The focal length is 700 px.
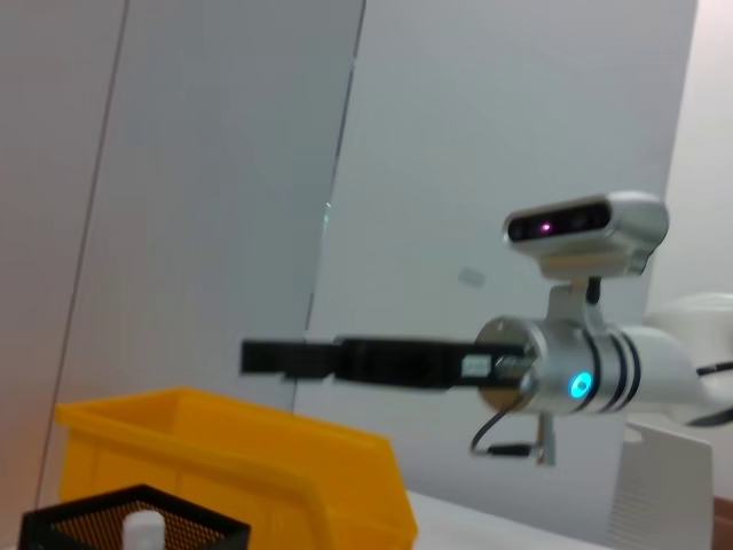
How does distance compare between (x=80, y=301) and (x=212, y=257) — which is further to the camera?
(x=212, y=257)

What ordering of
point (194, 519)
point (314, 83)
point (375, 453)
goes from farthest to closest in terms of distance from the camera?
point (314, 83)
point (375, 453)
point (194, 519)

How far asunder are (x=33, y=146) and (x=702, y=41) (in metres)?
2.47

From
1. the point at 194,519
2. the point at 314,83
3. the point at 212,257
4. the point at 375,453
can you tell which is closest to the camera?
the point at 194,519

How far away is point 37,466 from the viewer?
1.704 ft

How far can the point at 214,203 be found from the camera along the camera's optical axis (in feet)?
2.19

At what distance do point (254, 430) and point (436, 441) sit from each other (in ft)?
1.24

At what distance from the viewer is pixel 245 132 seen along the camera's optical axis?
69.8 centimetres

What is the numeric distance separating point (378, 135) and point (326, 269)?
18.4 centimetres

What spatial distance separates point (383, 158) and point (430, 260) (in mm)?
144

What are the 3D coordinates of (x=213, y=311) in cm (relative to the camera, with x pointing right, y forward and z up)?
(-14.5, 69.7, -3.3)

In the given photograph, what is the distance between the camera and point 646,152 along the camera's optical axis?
815 mm

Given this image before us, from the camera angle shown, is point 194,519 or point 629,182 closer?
point 194,519

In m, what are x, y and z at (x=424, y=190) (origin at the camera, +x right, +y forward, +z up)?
(0.082, 0.876, 0.110)

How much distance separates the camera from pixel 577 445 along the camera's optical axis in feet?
2.71

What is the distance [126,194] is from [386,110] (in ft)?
1.40

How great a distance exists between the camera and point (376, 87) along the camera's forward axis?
895 millimetres

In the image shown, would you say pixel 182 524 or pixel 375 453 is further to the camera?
pixel 375 453

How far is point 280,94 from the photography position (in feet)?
2.45

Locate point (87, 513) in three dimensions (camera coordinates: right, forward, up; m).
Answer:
(-0.127, 0.329, -0.110)

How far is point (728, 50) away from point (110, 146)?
7.929ft

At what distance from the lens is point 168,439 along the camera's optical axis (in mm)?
420

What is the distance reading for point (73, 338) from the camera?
1.740ft
